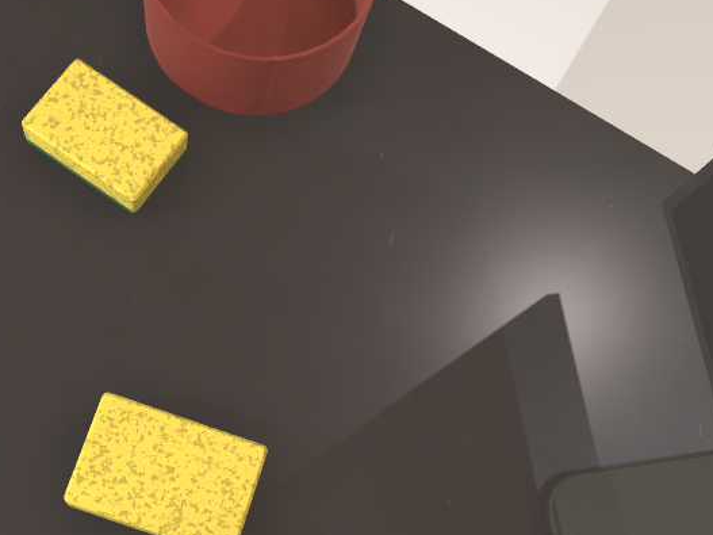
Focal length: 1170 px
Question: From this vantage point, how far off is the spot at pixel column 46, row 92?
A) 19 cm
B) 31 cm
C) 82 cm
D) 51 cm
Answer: C) 82 cm

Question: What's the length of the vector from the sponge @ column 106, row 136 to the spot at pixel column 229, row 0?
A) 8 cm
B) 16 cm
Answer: B) 16 cm

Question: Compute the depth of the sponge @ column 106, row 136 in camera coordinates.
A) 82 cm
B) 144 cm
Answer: A) 82 cm

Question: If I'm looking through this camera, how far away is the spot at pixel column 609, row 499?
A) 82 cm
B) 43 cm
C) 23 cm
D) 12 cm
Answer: A) 82 cm

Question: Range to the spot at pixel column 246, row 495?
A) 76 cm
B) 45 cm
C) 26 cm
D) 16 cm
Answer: A) 76 cm

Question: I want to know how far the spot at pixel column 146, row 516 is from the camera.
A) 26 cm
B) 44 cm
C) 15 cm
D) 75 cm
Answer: D) 75 cm

